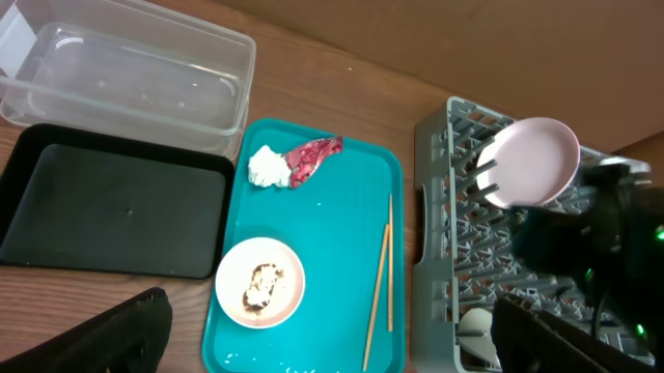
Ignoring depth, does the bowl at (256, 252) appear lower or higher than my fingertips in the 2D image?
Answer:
Higher
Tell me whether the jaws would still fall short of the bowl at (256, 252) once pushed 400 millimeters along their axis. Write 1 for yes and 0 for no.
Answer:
0
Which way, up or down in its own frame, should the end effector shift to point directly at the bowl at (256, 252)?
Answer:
Down
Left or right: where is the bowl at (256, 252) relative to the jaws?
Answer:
Left
